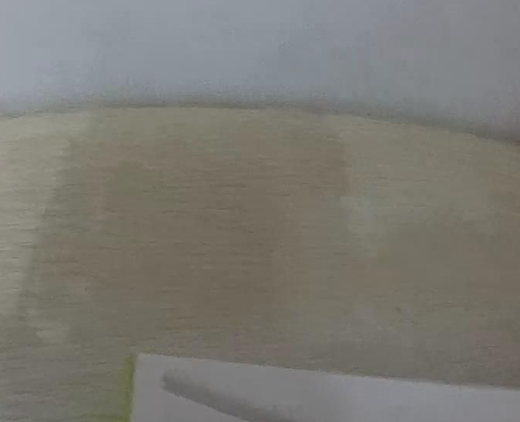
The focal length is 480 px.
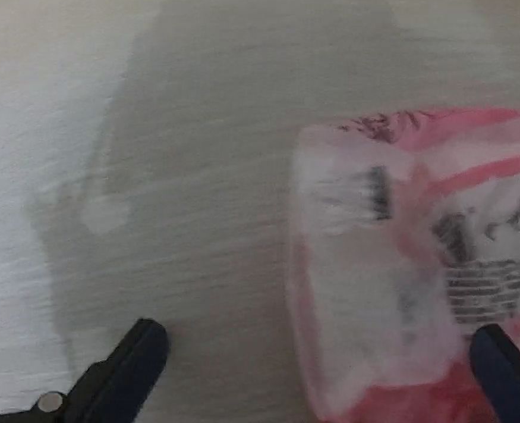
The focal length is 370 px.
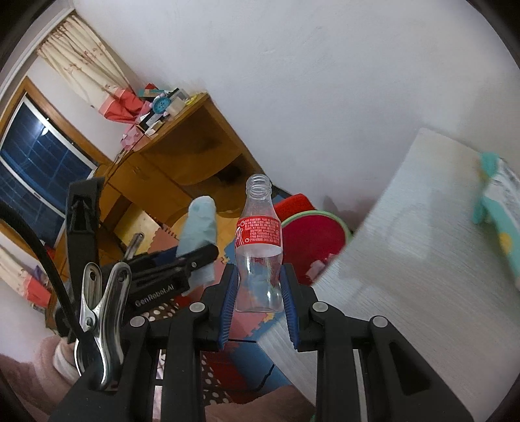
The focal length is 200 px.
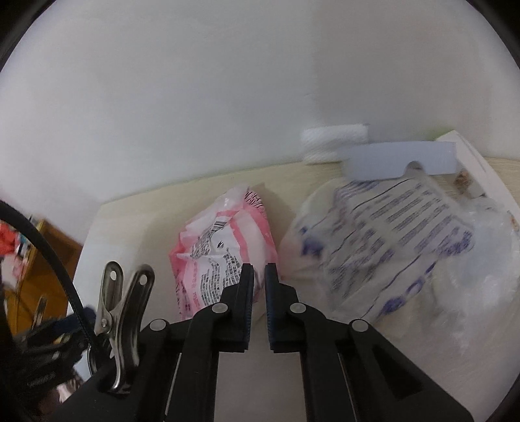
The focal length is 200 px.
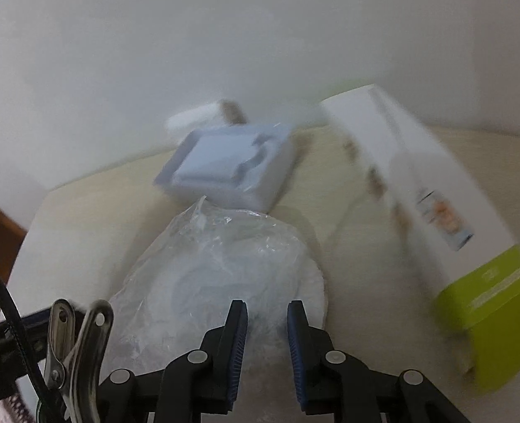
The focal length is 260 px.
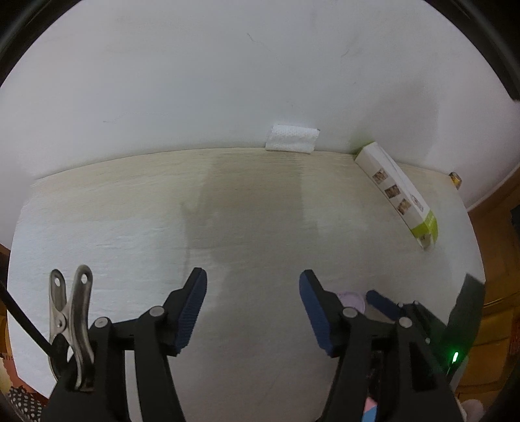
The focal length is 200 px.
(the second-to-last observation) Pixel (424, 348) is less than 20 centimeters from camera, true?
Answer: yes
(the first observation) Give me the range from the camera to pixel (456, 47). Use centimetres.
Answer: 24.4
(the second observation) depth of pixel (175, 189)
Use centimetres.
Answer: 12.1
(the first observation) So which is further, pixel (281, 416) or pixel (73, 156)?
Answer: pixel (73, 156)
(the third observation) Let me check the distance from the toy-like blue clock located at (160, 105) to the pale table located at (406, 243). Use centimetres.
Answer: 113.3
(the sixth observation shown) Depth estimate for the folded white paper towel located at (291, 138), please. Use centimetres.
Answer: 26.7
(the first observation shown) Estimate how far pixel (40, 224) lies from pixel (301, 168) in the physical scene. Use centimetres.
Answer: 13.3
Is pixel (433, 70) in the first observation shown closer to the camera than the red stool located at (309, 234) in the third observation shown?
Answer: yes
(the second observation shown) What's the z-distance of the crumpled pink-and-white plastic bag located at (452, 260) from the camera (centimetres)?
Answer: 10.4
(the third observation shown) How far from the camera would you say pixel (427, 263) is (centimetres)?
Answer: 13.7
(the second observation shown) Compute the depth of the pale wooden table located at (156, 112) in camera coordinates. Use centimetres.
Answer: 12.9
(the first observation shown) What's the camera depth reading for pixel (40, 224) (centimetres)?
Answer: 19.5
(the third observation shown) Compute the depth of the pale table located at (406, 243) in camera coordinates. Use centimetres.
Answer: 15.8
